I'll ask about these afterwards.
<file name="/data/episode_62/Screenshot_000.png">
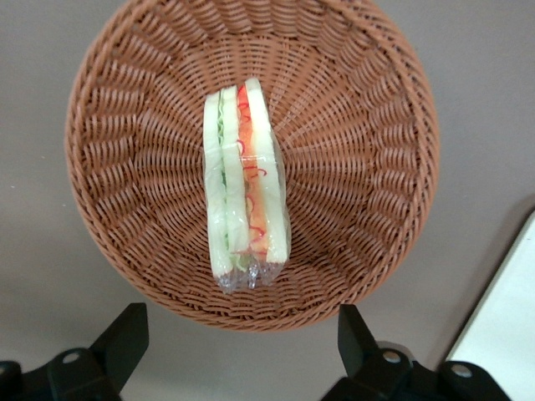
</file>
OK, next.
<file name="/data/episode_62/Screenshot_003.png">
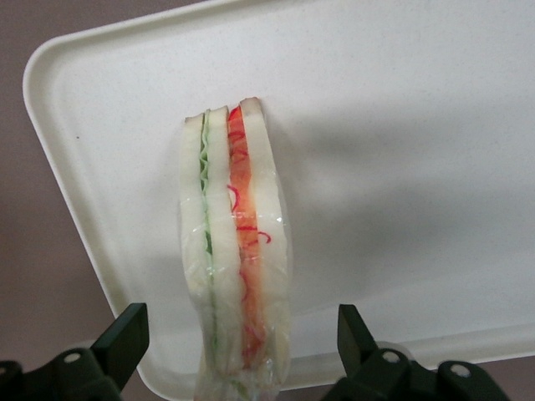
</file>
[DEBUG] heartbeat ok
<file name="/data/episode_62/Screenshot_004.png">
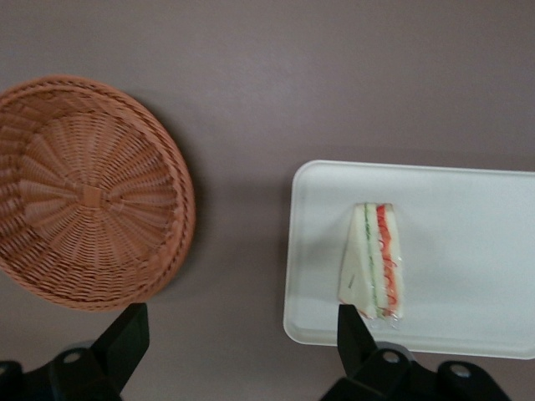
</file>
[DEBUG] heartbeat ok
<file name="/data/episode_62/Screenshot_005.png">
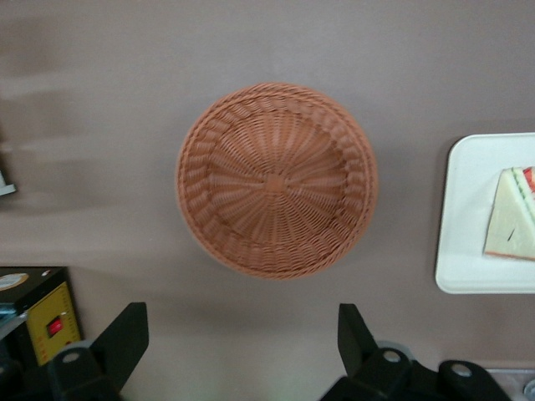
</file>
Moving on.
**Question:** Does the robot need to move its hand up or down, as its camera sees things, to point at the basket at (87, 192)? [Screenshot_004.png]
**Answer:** up

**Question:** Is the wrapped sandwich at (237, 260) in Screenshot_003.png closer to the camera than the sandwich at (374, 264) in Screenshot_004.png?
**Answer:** yes

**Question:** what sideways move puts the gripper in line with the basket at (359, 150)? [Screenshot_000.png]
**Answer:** right: 92mm

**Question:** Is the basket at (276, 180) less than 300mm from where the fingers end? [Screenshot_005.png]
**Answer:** no

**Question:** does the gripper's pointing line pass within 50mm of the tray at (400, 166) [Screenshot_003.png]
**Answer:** no

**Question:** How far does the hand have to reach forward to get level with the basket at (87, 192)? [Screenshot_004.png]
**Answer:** 275mm

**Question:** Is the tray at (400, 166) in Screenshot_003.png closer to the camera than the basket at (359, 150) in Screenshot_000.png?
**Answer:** yes

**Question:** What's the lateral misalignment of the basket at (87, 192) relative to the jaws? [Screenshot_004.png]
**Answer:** left: 229mm

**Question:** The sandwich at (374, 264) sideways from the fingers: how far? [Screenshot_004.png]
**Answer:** right: 134mm

